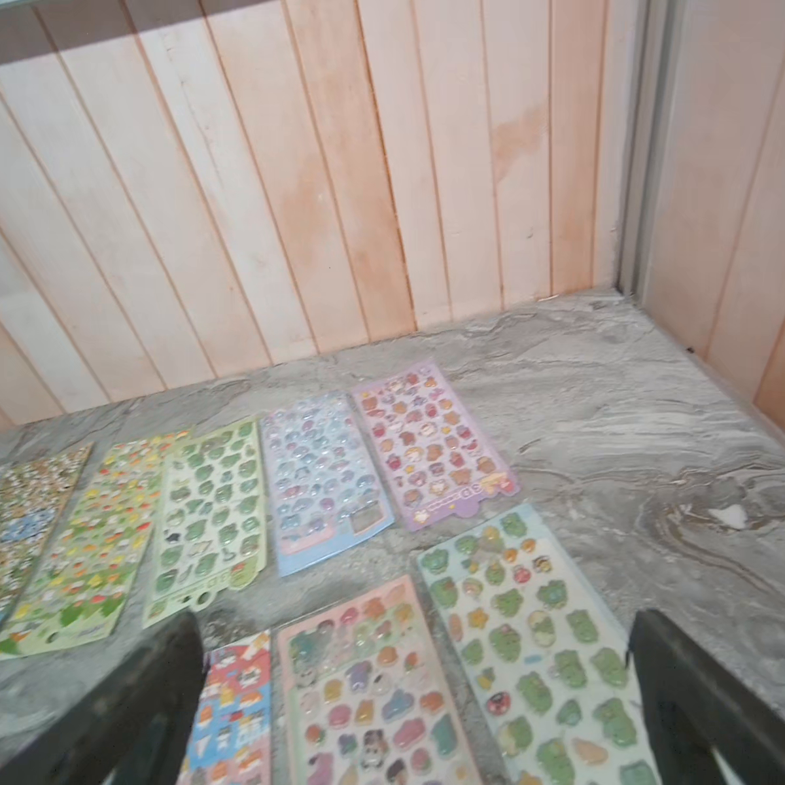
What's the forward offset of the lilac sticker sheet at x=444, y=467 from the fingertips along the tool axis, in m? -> Still 0.254 m.
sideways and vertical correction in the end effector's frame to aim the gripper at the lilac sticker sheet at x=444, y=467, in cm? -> Move 1.6 cm to the right and 14.3 cm down.
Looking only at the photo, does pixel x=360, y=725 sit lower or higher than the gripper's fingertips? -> In the photo, pixel x=360, y=725 appears lower than the gripper's fingertips.
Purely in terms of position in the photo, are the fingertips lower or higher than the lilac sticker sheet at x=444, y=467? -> The fingertips are lower in the photo.
